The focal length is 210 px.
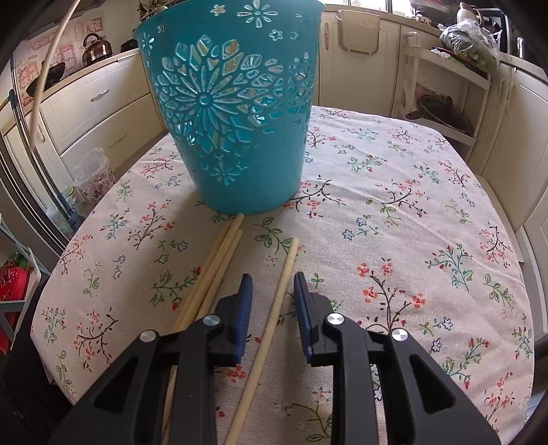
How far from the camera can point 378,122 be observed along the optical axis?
29.2 centimetres

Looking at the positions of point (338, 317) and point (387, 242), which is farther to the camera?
point (387, 242)

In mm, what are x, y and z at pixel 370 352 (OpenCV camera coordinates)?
(36, 46, 63)

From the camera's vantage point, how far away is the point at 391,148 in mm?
235

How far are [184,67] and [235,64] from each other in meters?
0.03

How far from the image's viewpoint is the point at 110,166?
95.0cm

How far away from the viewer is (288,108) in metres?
0.11

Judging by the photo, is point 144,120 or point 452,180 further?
point 144,120

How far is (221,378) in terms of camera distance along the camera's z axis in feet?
0.30

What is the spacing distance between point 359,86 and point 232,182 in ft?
3.21

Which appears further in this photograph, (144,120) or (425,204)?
(144,120)

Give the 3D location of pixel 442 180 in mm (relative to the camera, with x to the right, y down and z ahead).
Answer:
(202, -59, 189)

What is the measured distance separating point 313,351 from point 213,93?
12.6cm

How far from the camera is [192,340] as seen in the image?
6.6cm

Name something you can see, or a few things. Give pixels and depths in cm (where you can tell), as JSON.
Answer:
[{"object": "pale cable", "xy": [44, 75]}, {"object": "white shelf trolley", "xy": [452, 62]}, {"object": "single chopstick", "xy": [274, 308], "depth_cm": 11.9}, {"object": "floral tablecloth", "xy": [394, 222], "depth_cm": 15.6}]

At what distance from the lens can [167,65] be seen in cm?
7.6

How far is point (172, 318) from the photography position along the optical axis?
4.52 inches
